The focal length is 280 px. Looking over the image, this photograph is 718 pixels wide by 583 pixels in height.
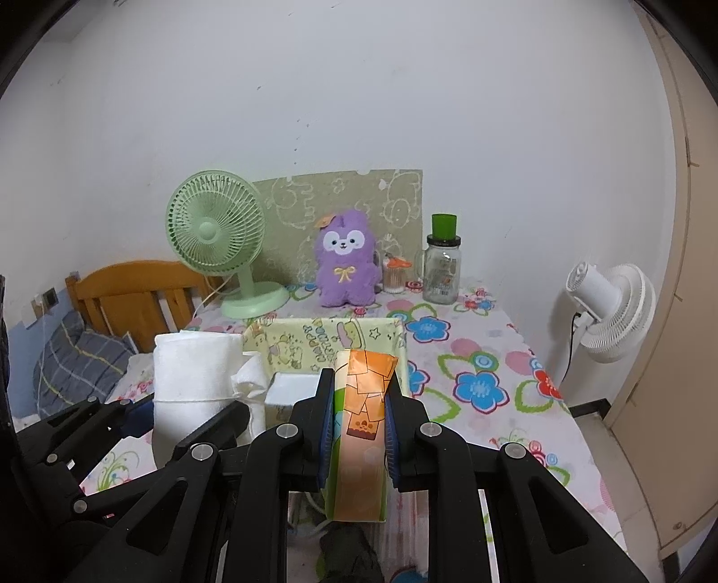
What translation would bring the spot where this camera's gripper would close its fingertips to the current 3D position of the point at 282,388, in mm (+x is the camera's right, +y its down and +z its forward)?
(-100, 71, 216)

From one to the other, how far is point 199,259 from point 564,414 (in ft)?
2.185

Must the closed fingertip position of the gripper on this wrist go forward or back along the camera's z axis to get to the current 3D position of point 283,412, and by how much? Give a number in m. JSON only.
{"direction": "forward", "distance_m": 0.090}

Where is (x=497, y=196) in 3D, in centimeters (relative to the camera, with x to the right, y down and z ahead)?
(35.4, -27.9, 59.2)

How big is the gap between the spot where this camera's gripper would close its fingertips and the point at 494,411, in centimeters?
26.7

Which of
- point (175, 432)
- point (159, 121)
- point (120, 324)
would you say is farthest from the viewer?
point (120, 324)

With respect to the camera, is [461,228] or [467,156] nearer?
[467,156]

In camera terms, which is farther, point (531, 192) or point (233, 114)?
point (531, 192)

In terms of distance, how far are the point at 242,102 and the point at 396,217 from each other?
1.667 ft

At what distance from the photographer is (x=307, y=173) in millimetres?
605

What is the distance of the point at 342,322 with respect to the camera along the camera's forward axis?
0.344 m

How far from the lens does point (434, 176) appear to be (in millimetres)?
589

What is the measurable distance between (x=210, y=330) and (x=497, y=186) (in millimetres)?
755

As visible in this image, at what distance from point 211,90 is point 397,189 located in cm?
58.3

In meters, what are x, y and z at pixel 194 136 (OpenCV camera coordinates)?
(-0.442, -0.466, 0.550)

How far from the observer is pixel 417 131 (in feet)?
1.776

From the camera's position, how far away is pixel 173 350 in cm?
12.0

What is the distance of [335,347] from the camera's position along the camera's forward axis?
1.171ft

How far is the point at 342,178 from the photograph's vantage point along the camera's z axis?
60.8 cm

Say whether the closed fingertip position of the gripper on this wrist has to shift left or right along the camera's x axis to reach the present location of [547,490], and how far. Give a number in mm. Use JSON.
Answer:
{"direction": "right", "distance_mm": 48}

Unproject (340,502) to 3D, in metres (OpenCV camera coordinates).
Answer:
(-0.006, 0.070, 0.082)

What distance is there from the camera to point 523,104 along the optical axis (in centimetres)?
46.3

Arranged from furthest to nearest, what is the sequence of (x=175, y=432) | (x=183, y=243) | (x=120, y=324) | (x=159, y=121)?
(x=120, y=324)
(x=159, y=121)
(x=183, y=243)
(x=175, y=432)

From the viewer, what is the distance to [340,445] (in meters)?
0.090

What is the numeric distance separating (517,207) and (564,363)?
0.469 meters

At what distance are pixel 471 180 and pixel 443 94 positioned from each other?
0.227m

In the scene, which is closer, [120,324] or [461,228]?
[461,228]
